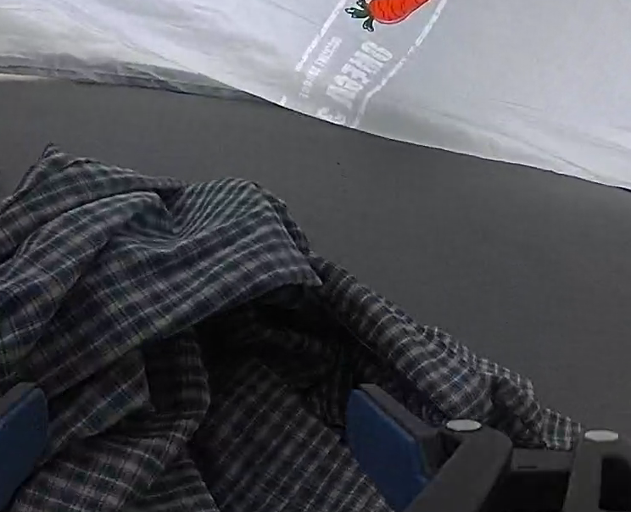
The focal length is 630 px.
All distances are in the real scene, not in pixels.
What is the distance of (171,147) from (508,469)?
49.0 centimetres

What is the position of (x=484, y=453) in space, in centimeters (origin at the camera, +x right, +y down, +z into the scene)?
(2.8, 3.1, 9.6)

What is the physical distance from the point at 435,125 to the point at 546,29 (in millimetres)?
156

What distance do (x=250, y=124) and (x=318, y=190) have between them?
4.21 inches

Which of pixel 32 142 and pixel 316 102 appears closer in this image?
pixel 32 142

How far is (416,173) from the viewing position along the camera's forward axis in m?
0.609

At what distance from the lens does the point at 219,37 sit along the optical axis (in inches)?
22.17

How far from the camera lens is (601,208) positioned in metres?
0.663

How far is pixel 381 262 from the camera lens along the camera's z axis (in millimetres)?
501

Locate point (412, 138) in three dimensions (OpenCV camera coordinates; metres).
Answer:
(0.103, -0.121, 0.646)

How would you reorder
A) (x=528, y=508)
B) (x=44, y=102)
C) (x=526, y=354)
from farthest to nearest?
(x=44, y=102)
(x=526, y=354)
(x=528, y=508)

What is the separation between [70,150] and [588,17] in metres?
0.484

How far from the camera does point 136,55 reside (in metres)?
0.574

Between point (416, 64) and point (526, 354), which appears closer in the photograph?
point (526, 354)

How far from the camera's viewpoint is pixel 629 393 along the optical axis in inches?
18.32

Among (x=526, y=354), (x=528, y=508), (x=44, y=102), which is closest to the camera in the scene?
(x=528, y=508)

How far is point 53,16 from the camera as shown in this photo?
53.5cm

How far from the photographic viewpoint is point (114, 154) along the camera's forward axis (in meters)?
0.515

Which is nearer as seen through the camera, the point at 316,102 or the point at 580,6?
the point at 580,6

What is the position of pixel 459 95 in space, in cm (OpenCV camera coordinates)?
(14.5, -15.5, 59.7)

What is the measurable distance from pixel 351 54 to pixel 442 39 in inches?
3.42

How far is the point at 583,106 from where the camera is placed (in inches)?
23.56
